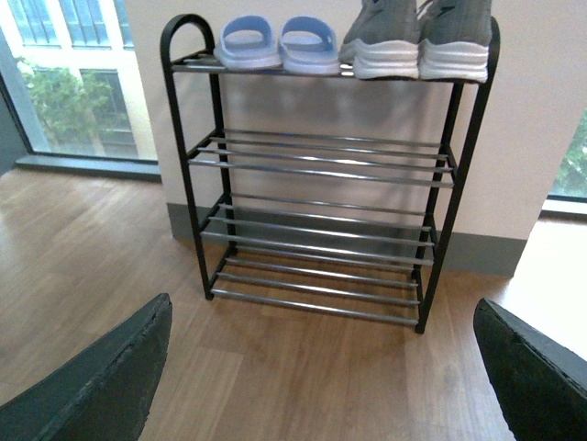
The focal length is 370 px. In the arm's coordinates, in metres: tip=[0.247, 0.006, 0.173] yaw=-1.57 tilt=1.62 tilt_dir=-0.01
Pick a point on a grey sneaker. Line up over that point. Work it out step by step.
Grey sneaker: at (380, 45)
Where the gripper would land: below the image
Gap right in the image: about 0.103 m
Gap up in the image: about 0.434 m
Image right, in the arm's axes = (cos(yaw), sin(yaw)) = (cos(-1.57), sin(-1.57)) = (0.001, -1.000)
Image up, in the arm's axes = (-sin(yaw), cos(yaw)) = (1.000, 0.001)
Move = gap right * image right + gap up * image up = 0.103 * (0.001, -1.000) + 0.434 * (1.000, 0.001) = (0.434, -0.103) m
Goal = tip + move = (0.247, 0.006) + (0.434, -0.103) = (0.681, -0.097) m
Distance to move = sqrt(0.434^2 + (-0.103)^2) = 0.446 m
Lined up before the move (within 0.02 m)? 0.446 >= 0.02, so no
